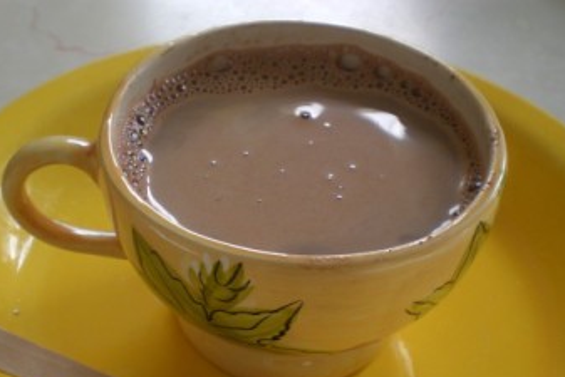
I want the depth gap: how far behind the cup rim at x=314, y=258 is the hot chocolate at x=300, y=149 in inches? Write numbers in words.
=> two inches
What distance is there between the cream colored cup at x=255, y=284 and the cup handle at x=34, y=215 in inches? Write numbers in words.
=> three inches
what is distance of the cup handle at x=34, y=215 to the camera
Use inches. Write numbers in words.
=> twelve inches
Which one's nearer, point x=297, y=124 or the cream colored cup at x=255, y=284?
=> the cream colored cup at x=255, y=284
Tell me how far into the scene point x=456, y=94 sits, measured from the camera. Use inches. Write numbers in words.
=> twelve inches
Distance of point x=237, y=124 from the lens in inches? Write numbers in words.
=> thirteen inches
